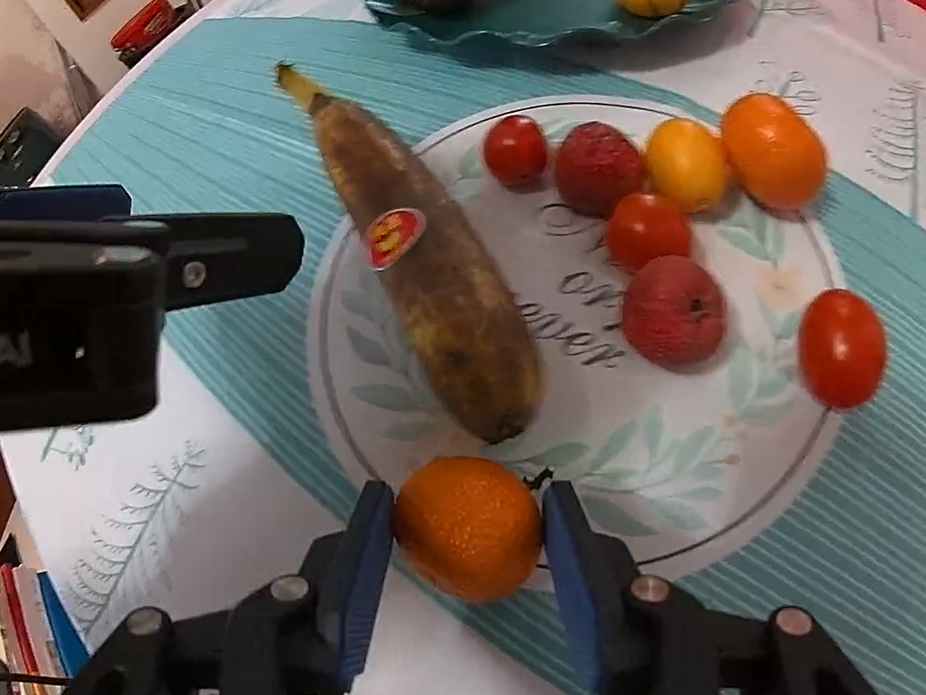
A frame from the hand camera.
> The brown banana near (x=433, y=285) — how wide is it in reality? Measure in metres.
roughly 0.034 m
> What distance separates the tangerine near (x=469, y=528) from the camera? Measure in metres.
roughly 0.104 m
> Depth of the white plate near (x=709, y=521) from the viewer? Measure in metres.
roughly 0.129 m
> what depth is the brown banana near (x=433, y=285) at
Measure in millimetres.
roughly 135 mm
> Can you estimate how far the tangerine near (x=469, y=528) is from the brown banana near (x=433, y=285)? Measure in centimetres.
roughly 6.6 cm
